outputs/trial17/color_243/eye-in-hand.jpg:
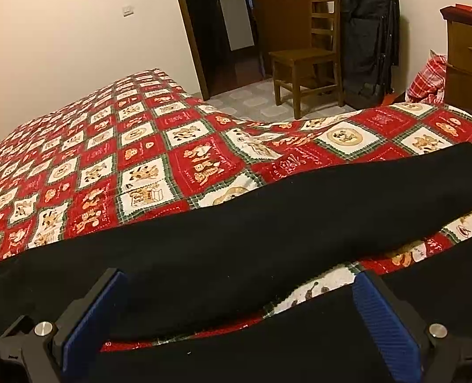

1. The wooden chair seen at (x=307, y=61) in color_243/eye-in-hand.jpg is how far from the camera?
Roughly 63.7 inches.
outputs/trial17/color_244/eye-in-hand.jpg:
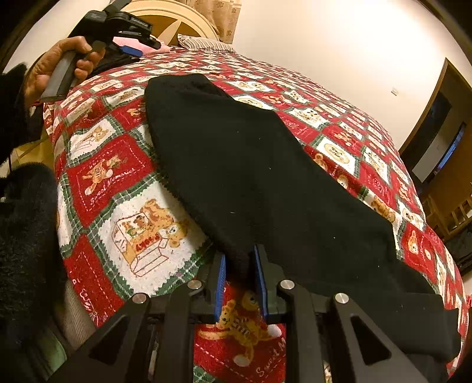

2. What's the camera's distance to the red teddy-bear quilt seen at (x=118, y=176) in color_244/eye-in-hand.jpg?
Roughly 5.7 inches.
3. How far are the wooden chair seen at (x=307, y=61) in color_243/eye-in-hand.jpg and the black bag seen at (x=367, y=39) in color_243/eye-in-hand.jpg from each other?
Roughly 17.4 inches.
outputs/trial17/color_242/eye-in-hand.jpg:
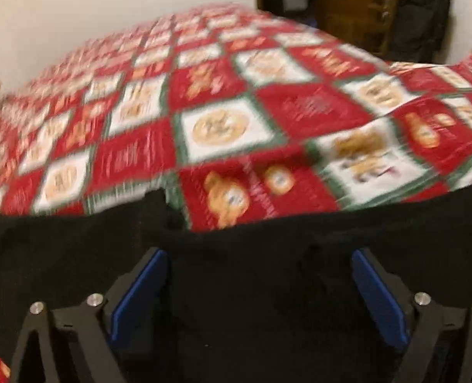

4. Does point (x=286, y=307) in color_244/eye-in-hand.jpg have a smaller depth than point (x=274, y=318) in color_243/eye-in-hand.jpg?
Yes.
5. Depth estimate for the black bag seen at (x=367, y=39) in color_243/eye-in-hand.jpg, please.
Roughly 52.8 inches.
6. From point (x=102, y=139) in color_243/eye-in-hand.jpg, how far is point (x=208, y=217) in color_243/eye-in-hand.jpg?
Roughly 18.3 inches.
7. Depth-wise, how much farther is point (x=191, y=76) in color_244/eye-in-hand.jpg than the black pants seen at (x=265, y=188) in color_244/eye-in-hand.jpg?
Roughly 5.1 inches.
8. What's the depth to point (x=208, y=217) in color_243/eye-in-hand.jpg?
Roughly 11.6 inches.
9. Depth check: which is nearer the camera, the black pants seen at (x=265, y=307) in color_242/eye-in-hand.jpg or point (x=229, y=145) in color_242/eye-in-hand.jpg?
The black pants seen at (x=265, y=307) in color_242/eye-in-hand.jpg.
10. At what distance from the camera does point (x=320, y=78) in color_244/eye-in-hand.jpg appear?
Roughly 64.5 inches.
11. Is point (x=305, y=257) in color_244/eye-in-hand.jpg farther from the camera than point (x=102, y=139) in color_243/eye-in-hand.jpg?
No.
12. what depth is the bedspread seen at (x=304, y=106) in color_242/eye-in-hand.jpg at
Roughly 8.7 inches.
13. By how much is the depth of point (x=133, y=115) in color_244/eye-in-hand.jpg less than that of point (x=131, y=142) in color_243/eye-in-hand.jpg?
12.7 inches.
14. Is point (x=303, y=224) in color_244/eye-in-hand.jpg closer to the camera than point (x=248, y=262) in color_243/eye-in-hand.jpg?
Yes.
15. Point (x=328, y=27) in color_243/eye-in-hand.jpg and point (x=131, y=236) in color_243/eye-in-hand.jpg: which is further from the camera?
Point (x=328, y=27) in color_243/eye-in-hand.jpg.
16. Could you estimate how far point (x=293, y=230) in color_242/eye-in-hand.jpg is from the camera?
Roughly 4.9 inches.
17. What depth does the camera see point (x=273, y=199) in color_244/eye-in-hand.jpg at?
Roughly 5.8 inches.
